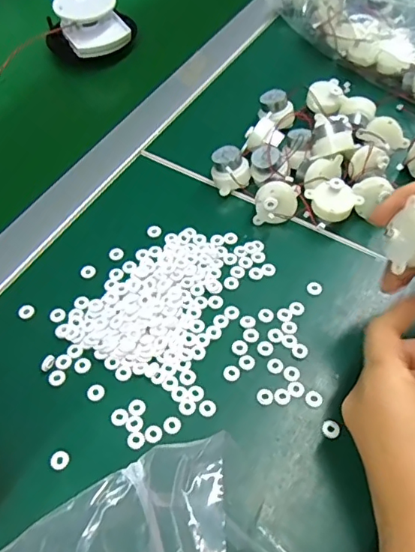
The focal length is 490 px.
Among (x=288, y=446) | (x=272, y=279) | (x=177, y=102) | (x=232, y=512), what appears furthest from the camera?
(x=177, y=102)

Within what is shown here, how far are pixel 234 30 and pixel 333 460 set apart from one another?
19.40 inches

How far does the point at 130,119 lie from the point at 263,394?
0.31 meters

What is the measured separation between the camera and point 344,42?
502 millimetres

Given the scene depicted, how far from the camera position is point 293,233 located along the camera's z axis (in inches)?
15.84

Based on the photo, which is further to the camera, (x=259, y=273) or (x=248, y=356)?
(x=259, y=273)

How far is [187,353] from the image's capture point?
1.101 feet

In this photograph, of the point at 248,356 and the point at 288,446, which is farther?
the point at 248,356

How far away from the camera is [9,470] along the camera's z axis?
29.8 cm

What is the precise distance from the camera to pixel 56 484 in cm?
28.8

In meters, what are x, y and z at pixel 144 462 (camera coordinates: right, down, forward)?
(-0.024, 0.071, 0.186)

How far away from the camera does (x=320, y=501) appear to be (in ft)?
0.94

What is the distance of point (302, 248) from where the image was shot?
1.286 feet

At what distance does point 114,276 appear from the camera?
0.37m

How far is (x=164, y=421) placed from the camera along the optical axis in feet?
1.02

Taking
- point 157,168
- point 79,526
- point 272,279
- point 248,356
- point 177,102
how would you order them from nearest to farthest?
1. point 79,526
2. point 248,356
3. point 272,279
4. point 157,168
5. point 177,102

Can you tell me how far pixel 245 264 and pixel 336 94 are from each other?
192 mm

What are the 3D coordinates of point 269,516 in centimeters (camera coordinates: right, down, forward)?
(3.5, 13.7, 27.7)

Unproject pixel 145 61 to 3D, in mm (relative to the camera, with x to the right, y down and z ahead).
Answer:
(-205, -709, 1647)

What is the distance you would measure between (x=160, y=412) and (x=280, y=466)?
0.08 metres

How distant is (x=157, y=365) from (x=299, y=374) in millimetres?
96

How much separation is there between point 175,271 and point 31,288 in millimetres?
106
